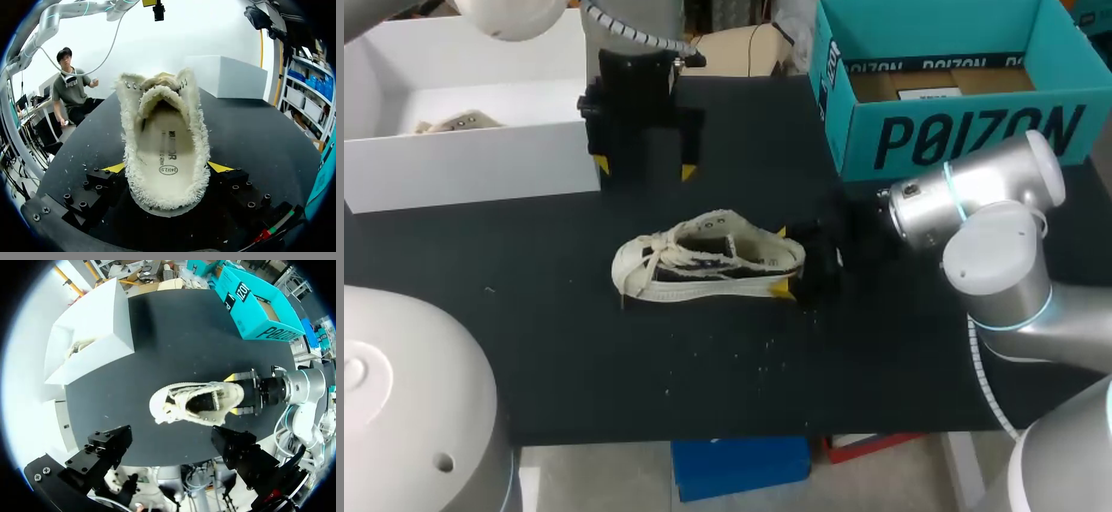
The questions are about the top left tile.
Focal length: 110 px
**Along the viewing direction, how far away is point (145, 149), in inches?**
4.6 in

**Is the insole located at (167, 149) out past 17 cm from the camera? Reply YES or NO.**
NO

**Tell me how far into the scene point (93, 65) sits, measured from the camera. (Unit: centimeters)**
121.1 cm

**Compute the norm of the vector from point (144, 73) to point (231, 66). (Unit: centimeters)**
136.8 cm

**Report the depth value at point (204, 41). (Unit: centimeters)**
119.9 cm

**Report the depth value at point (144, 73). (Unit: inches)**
55.8 in

